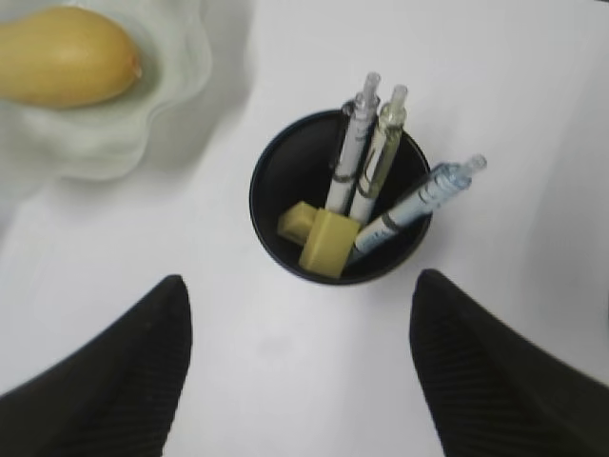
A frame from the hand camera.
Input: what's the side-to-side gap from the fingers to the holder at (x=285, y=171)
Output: left: 0.6 centimetres
